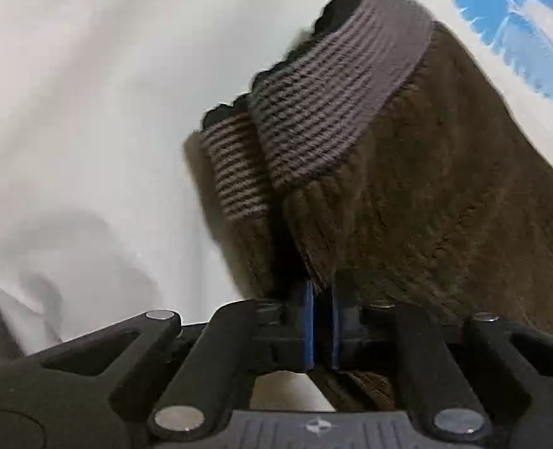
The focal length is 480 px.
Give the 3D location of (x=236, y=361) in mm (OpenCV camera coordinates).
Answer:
(-7, 25, 84)

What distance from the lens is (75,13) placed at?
0.195 metres

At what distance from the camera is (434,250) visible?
21.1cm

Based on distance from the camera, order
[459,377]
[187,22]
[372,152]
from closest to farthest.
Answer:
[459,377]
[372,152]
[187,22]

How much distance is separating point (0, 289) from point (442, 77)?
0.208 metres

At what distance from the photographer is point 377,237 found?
0.193m

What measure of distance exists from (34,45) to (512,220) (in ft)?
0.856

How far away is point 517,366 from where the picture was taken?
73mm

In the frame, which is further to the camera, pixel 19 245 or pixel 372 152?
pixel 372 152

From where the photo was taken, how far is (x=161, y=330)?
0.093 m

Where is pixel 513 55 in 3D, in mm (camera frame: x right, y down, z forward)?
(235, -165, 414)

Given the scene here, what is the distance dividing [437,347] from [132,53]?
18.1cm

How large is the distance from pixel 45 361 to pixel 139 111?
0.138 m

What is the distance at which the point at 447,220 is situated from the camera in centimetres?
21.5

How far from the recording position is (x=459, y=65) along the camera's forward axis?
0.722 feet

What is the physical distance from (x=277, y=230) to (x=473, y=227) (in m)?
0.109

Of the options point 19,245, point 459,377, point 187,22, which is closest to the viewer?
point 459,377

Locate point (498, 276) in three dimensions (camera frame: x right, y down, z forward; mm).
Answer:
(116, 30, 233)

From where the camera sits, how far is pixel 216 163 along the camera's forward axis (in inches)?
7.03

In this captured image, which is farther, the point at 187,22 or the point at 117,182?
the point at 187,22

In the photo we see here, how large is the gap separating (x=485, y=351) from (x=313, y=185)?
0.300 feet

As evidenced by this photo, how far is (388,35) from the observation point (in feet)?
0.641

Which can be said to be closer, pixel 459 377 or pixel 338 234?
pixel 459 377
